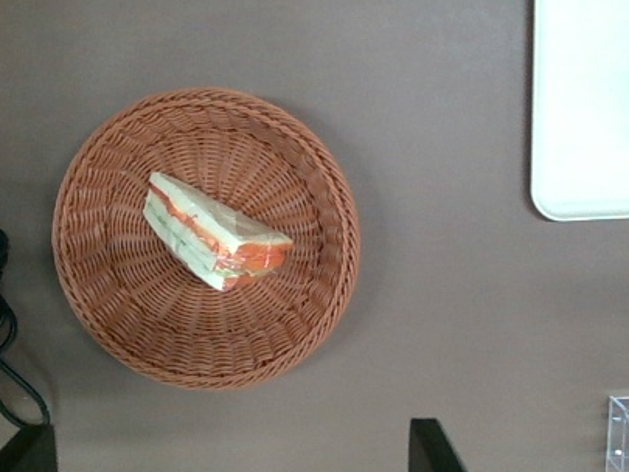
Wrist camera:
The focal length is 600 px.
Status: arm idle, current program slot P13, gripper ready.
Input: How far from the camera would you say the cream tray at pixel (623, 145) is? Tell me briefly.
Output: It's about 607 mm away.
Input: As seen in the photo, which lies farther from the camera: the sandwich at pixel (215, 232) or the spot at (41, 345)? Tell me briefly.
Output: My answer is the spot at (41, 345).
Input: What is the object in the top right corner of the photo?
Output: A white tray
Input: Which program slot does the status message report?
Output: The status message reports program slot P13.
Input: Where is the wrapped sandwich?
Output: The sandwich is in the round wicker basket.
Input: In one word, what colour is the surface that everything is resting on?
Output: Grey
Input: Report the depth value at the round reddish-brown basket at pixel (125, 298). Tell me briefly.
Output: Roughly 623 mm from the viewpoint.
